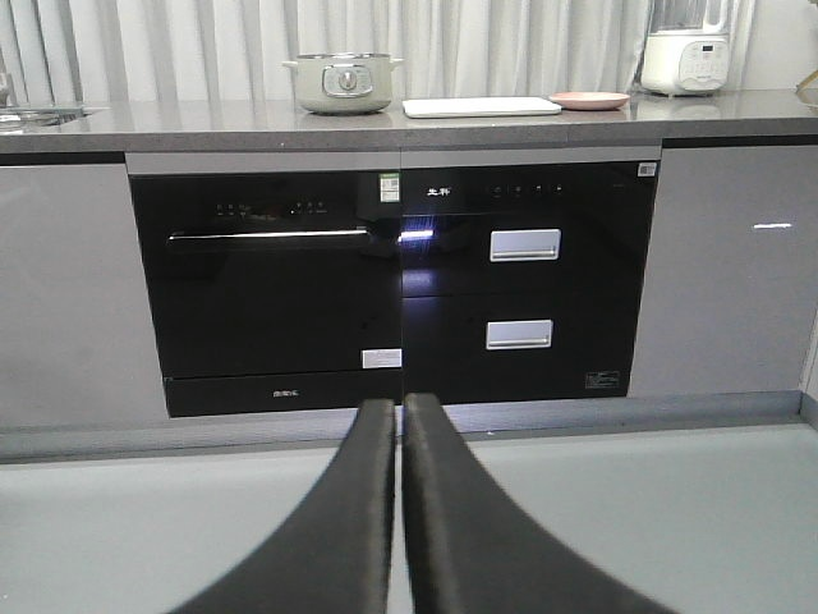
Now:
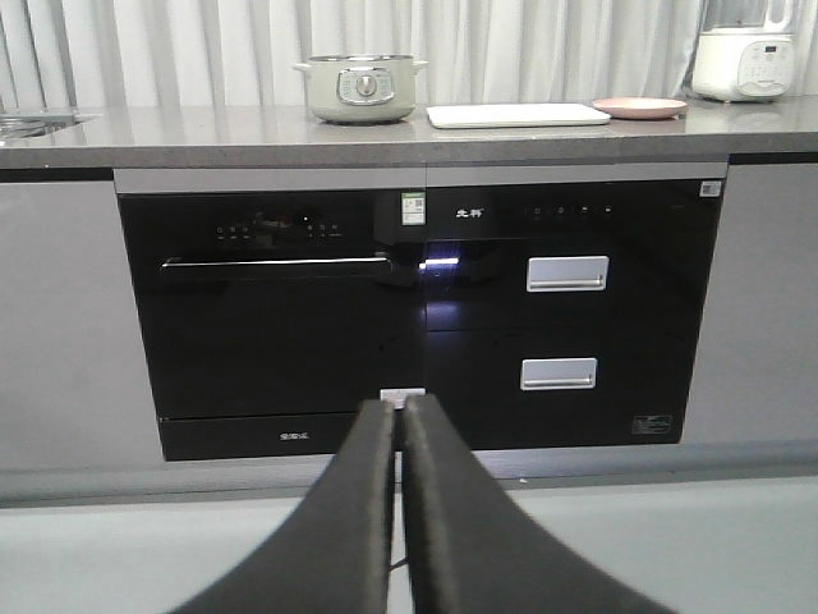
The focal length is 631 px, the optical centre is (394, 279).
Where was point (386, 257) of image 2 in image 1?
[366, 230]
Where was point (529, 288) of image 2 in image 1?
[492, 258]
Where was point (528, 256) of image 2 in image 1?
[491, 229]
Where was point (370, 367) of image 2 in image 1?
[352, 331]
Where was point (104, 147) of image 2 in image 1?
[117, 134]
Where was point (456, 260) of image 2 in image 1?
[430, 233]
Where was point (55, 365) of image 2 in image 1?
[72, 329]
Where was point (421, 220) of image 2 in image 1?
[396, 198]
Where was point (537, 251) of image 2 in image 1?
[498, 225]
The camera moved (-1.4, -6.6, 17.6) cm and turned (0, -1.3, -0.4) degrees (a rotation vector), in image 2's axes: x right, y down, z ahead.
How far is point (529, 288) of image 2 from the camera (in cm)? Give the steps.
Same point in image 1: (492, 258)
Lens distortion: small
With the camera's turn undone = (492, 258) rotated by (0, 1.3, 0.4) degrees = (507, 259)
Disparity in y = 259 - 288 = -29 px
Pixels from centre = 259 - 279 = -20 px
Depth = (focal length · move down - pixels from centre · move ahead) / disparity = (631 · (-6.6) - (-20) · 17.6) / (-29) = (-4164.6 - (-352)) / (-29) = -3812.6 / (-29) = 131.5 cm
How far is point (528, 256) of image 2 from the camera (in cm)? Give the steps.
Same point in image 1: (491, 229)
Lens distortion: small
With the camera's turn undone = (491, 229) rotated by (0, 1.3, 0.4) degrees = (506, 230)
Disparity in y = 230 - 256 = -26 px
Pixels from centre = 230 - 279 = -49 px
Depth = (focal length · move down - pixels from centre · move ahead) / disparity = (631 · (-6.6) - (-49) · 17.6) / (-26) = (-4164.6 - (-862.4)) / (-26) = -3302.2 / (-26) = 127.0 cm
